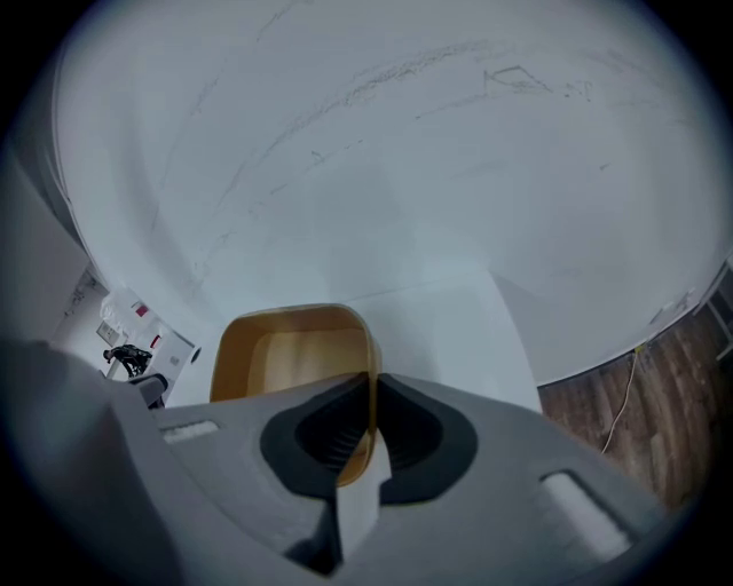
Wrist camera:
<question>what's the real distance the container located at (291,355) to point (360,160)</question>
<answer>From the container located at (291,355) to point (360,160) it is 185 millimeters.</answer>
<question>Hey, which is nearer the camera, point (281,256) or point (257,305)?</question>
<answer>Of point (281,256) and point (257,305), the shallower in depth is point (281,256).</answer>
<question>How far apart, point to point, are point (257,305) and point (242,148)?</question>
<answer>As the crow flies, point (257,305) to point (242,148) is 270 millimeters.</answer>
<question>please estimate depth for the container located at (291,355)</question>
<answer>The distance between the camera and the container located at (291,355) comes out to 149 millimeters.</answer>
<question>Distance of point (455,218) from the lens?</question>
<answer>The range from the camera to point (455,218) is 147 millimeters.</answer>
<question>Estimate the distance between the camera and point (242,148).</question>
<answer>Point (242,148) lies at roughly 121 millimeters from the camera.</answer>
<question>What's the depth to point (360,160)?</question>
<answer>The range from the camera to point (360,160) is 127 millimeters.</answer>
<question>Give an estimate of the distance between point (281,256) and point (455,218).</question>
<answer>The distance from point (281,256) to point (455,218) is 210 millimeters.</answer>
